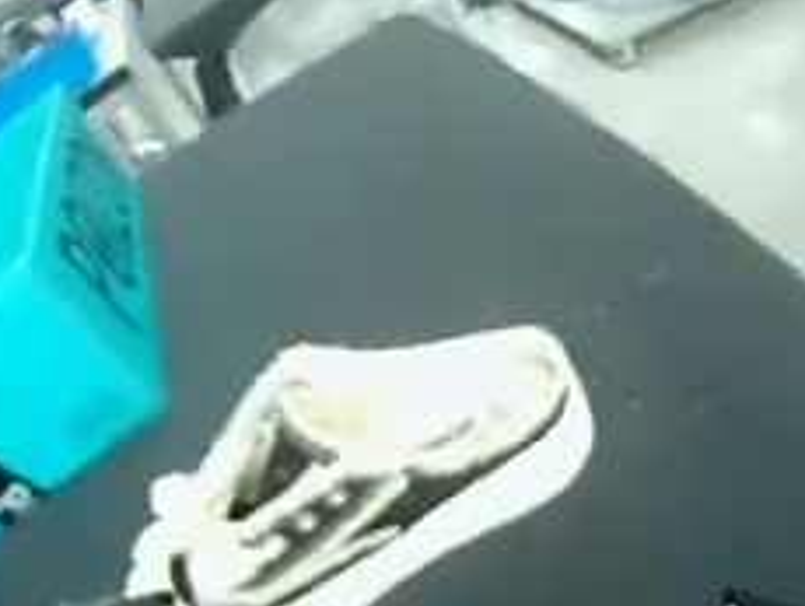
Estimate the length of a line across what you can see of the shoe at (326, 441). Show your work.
True size ≈ 12.0 cm
Edge pixels: (275, 363), (414, 573)
Size in pixels = √((414 − 275)² + (573 − 363)²) = 252 px
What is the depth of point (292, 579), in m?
0.313
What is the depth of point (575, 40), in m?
1.997
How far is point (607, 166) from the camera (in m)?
0.493
